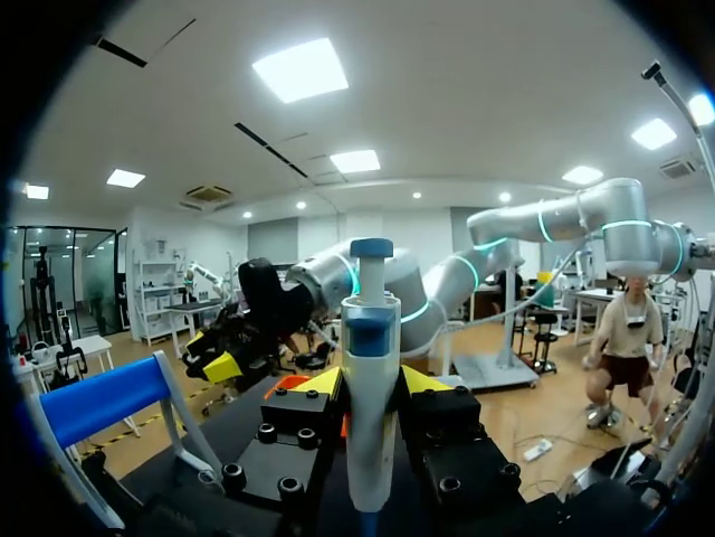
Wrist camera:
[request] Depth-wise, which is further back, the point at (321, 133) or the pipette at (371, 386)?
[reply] The point at (321, 133), I'd say.
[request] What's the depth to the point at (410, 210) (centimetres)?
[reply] The depth is 522.4 centimetres.
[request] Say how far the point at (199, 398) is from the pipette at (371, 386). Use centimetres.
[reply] Roughly 246.9 centimetres in a straight line.
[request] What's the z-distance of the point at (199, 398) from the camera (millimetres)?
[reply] Depth: 1615 millimetres.
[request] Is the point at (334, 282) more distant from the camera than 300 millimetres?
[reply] Yes
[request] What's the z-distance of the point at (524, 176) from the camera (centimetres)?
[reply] About 309.1 centimetres.
